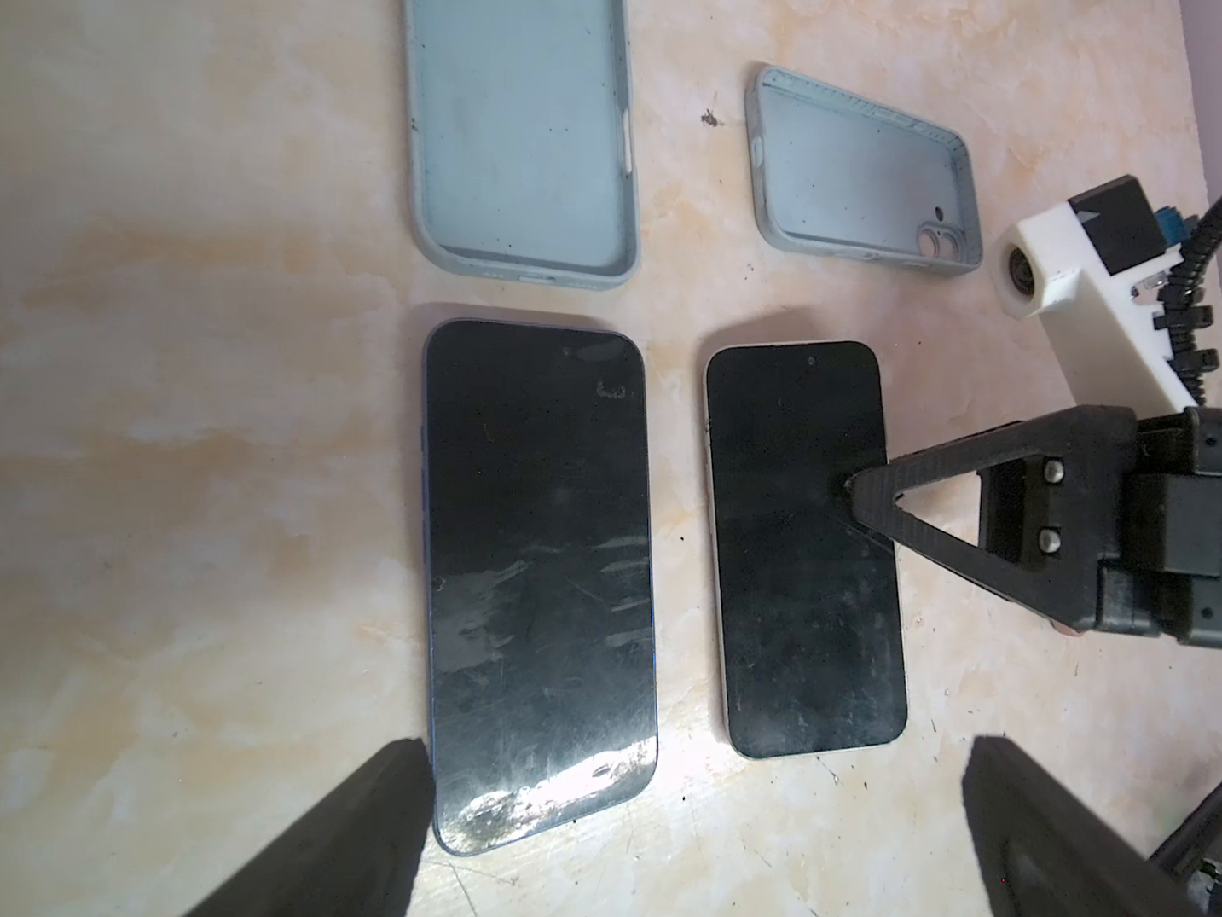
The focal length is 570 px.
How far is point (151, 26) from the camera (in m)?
0.148
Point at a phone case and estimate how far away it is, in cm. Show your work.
Location: (518, 43)
Opposite edges: (409, 128), (629, 120)
Apparent size = √((629 − 409)² + (128 − 120)²) = 220 px
Actual size ≈ 7.7 cm
Depth = focal length × actual size ÷ apparent size = 570 × 7.7 ÷ 220 = 19.9 cm
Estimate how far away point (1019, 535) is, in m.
0.221
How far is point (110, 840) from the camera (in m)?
0.132
